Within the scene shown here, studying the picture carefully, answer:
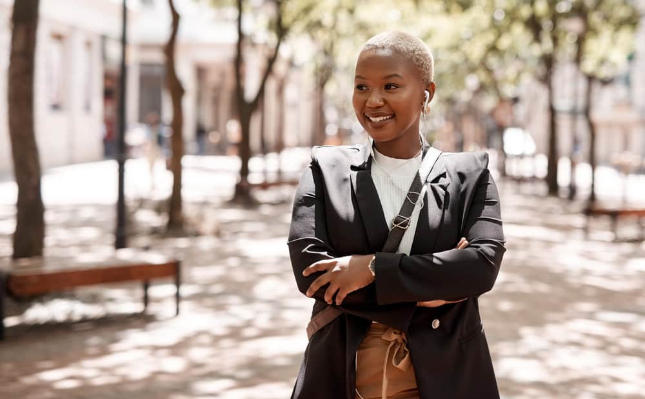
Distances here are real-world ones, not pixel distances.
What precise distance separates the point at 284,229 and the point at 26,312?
313 inches

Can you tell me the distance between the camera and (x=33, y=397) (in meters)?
5.32

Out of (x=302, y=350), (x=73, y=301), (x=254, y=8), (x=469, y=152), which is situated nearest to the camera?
(x=469, y=152)

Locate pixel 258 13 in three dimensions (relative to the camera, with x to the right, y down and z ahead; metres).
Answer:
(-1.71, -4.98, 23.66)

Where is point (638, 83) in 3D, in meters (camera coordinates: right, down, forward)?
(18.68, -6.85, 52.12)

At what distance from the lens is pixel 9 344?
267 inches

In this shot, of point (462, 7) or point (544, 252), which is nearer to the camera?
point (544, 252)

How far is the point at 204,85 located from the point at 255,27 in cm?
2829

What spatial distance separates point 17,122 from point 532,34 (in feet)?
57.4

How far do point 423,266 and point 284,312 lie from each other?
583 centimetres

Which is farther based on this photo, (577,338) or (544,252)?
(544,252)

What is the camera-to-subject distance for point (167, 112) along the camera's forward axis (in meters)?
47.5

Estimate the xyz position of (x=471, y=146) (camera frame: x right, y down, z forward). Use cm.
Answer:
(742, -263, 4400)

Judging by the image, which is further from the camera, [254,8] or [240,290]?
[254,8]

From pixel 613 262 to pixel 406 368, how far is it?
10260 millimetres

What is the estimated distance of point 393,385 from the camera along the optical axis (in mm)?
2439

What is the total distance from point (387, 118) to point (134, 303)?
6461 mm

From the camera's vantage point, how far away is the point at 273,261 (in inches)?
447

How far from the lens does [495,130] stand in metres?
53.3

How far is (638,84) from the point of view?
5212 centimetres

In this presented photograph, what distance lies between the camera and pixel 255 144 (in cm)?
5450

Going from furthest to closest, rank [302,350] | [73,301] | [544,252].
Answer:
[544,252]
[73,301]
[302,350]

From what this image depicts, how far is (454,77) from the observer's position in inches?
1658
